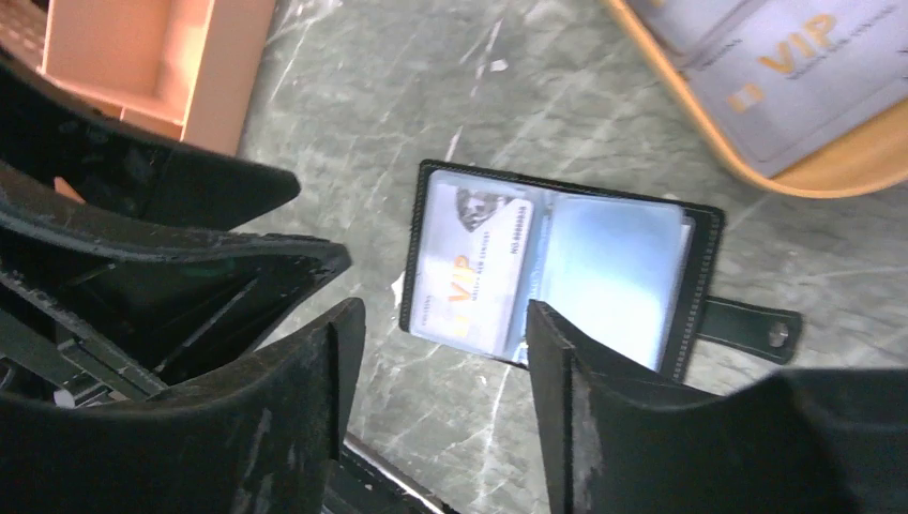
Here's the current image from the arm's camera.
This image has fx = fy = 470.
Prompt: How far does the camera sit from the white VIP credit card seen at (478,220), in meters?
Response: 0.247 meters.

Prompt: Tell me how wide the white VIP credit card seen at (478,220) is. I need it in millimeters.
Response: 58 millimeters.

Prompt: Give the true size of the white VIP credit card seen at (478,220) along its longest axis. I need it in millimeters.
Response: 87 millimeters.

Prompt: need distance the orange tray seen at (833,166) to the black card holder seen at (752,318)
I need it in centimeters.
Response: 7.0 centimeters.

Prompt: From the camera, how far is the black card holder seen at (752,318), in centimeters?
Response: 20.6 centimeters.

